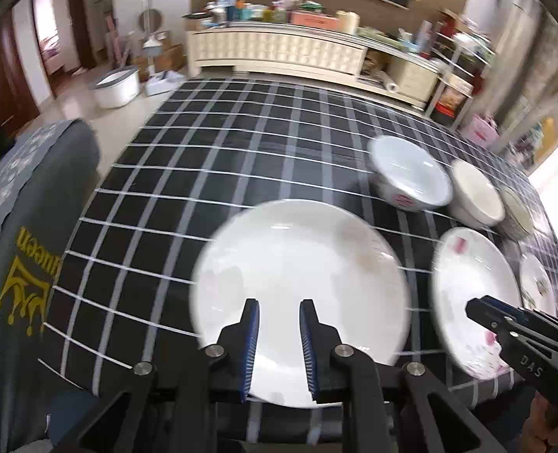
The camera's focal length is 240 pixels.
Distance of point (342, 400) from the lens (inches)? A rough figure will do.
2 inches.
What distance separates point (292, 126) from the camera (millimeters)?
Somewhere near 356 millimeters.
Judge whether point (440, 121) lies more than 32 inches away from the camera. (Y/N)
Y
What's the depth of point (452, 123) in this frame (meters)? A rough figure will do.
Around 1.42 meters.
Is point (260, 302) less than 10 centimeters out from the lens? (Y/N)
N
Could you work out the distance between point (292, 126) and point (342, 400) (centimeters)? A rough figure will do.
roughly 37 centimeters
